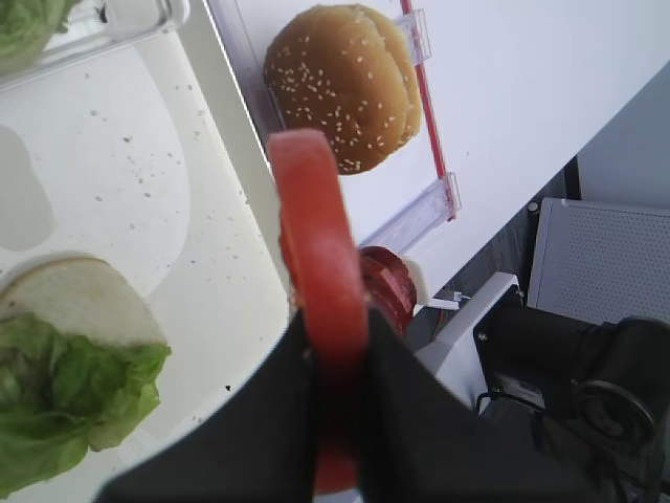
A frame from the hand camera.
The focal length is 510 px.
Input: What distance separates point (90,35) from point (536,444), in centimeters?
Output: About 51.2 centimeters, straight-line.
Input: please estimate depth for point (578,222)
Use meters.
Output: 1.850 meters, roughly.
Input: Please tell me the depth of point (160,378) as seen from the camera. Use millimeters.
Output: That's 294 millimeters.
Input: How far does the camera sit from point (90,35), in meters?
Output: Looks like 0.242 meters.
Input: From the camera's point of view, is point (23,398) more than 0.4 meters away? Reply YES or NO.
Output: NO
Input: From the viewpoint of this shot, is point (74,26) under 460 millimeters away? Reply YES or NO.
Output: YES
